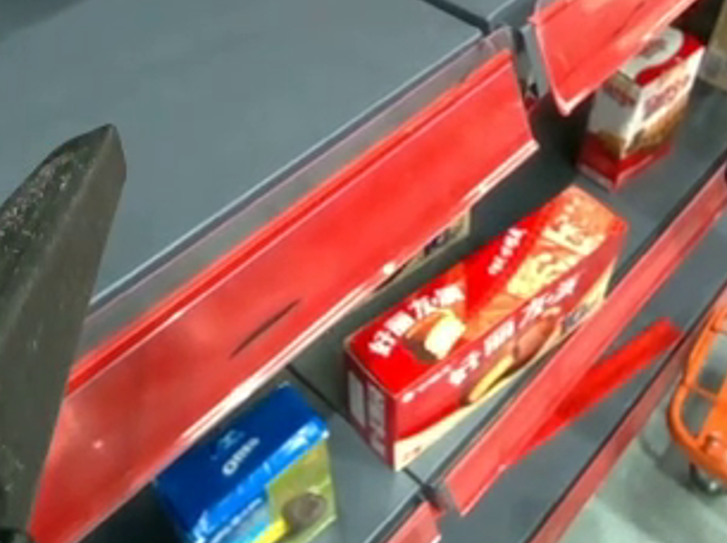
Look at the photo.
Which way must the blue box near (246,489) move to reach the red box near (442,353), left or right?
right
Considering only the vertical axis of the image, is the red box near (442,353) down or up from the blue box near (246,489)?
up
